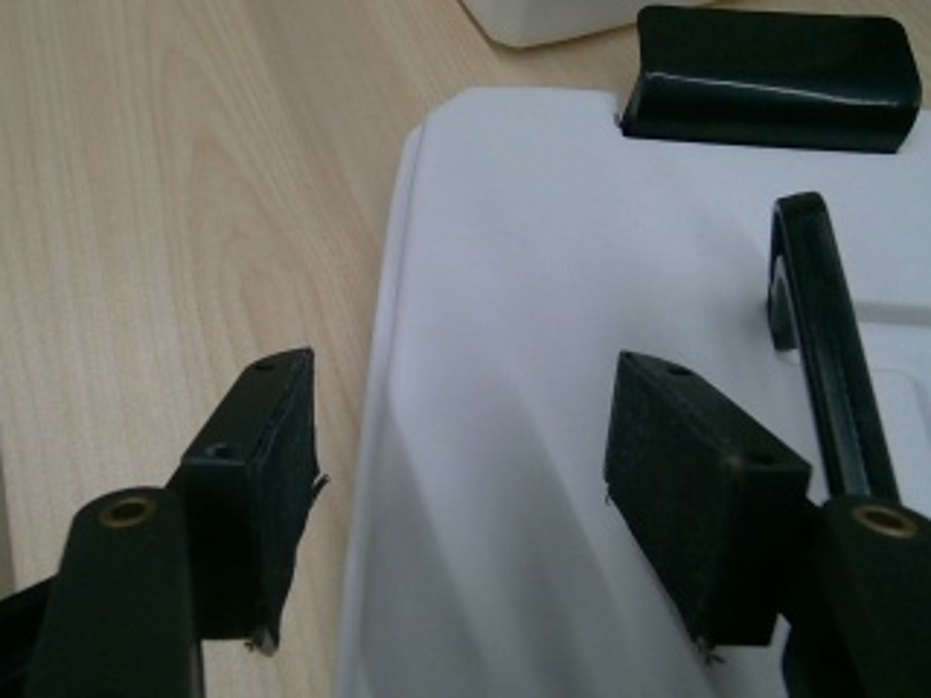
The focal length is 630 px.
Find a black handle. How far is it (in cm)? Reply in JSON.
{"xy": [821, 330], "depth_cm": 8.3}
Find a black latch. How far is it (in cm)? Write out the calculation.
Pixel: (772, 77)
Opposite edges: (641, 72), (920, 87)
Size in pixels = sqrt((920 - 641)**2 + (87 - 72)**2) = 279 px
Real size ~ 6.6 cm
Depth = focal length * real size / size in pixels = 630 * 6.6 / 279 = 14.9 cm
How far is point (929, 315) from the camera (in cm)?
14.0
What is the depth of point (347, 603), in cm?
13.1
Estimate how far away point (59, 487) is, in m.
0.151
